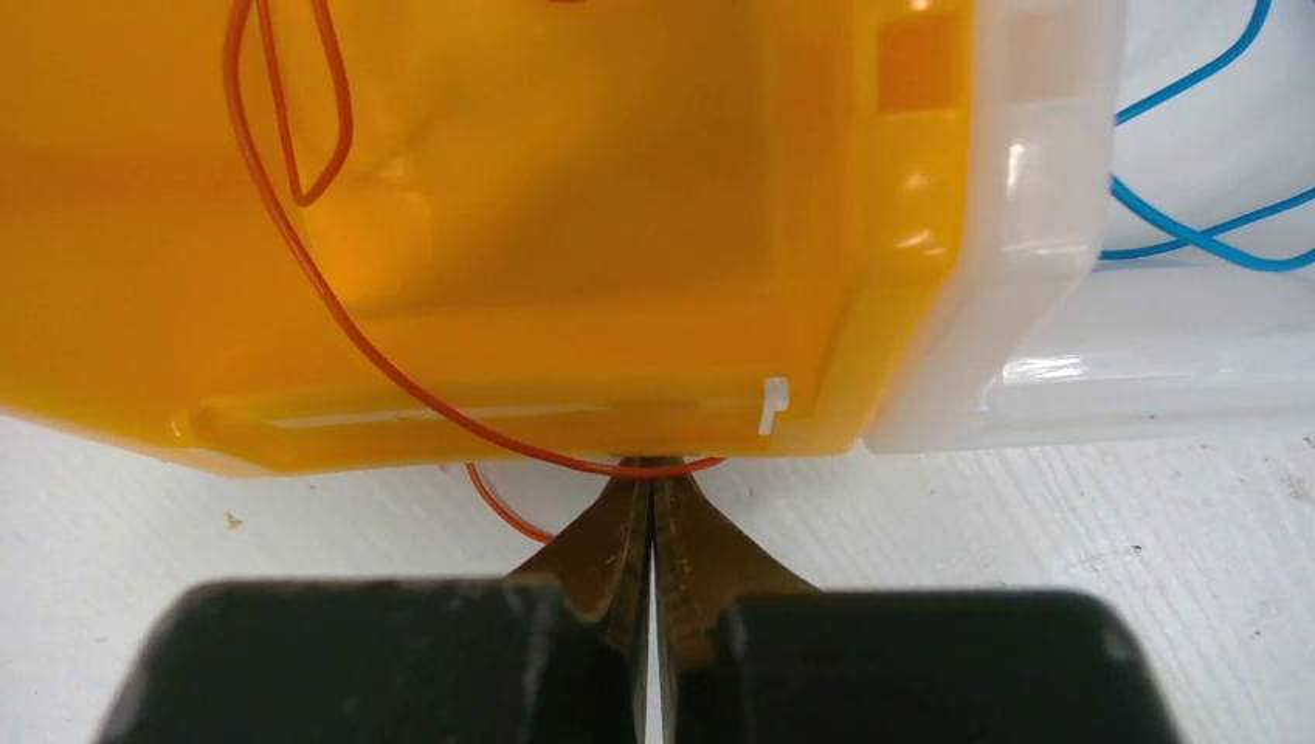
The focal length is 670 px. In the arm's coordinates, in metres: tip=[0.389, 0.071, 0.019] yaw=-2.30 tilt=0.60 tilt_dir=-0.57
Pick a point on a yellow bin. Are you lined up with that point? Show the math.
Yellow bin: at (543, 233)
Going straight down, the gripper lands at: (654, 452)
Offset right in the picture ≈ -0.023 m
Offset up in the picture ≈ 0.049 m
Picture right, in the arm's axes = (cos(yaw), sin(yaw)) = (cos(-2.30), sin(-2.30)) = (-0.666, -0.746)
Picture up, in the arm's axes = (-sin(yaw), cos(yaw)) = (0.746, -0.666)
Move = offset right × picture right + offset up × picture up = -0.023 × (-0.666, -0.746) + 0.049 × (0.746, -0.666) = (0.052, -0.015) m
Goal = tip + move = (0.389, 0.071) + (0.052, -0.015) = (0.441, 0.056) m
Distance to move = √(0.052² + (-0.015)²) = 0.054 m
Lined up (within 0.02 m)? 0.054 ≥ 0.02, so no
